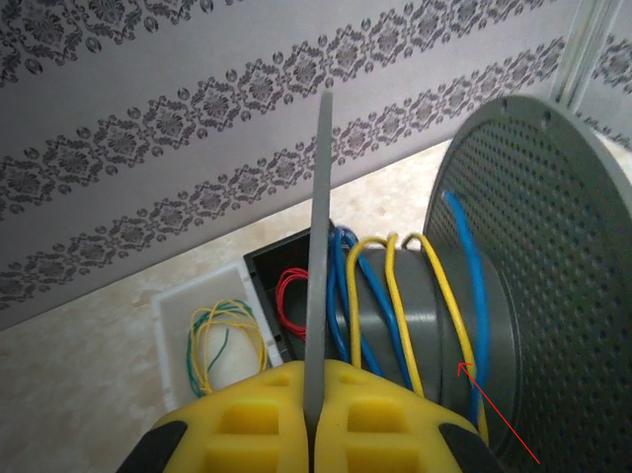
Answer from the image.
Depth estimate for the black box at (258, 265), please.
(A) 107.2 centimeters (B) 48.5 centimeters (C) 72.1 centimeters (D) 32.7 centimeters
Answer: (B) 48.5 centimeters
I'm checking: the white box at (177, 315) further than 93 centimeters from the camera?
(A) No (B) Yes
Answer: (A) No
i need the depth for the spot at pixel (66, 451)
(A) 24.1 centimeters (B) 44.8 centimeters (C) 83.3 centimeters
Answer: (B) 44.8 centimeters
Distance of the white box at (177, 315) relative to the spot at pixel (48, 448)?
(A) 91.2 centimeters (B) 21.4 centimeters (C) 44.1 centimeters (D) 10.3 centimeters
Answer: (B) 21.4 centimeters
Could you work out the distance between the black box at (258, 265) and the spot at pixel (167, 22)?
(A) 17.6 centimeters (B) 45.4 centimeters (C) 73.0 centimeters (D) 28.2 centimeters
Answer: (D) 28.2 centimeters
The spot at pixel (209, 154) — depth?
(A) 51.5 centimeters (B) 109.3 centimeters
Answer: (A) 51.5 centimeters
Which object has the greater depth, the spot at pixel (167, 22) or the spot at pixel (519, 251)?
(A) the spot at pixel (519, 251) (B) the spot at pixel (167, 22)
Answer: (B) the spot at pixel (167, 22)
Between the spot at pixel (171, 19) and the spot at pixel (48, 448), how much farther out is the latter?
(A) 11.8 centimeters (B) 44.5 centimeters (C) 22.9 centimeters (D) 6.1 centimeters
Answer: (D) 6.1 centimeters
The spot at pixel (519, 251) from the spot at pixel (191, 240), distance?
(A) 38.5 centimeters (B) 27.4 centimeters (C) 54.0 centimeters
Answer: (C) 54.0 centimeters
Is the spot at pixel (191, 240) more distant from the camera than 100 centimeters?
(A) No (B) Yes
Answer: (A) No
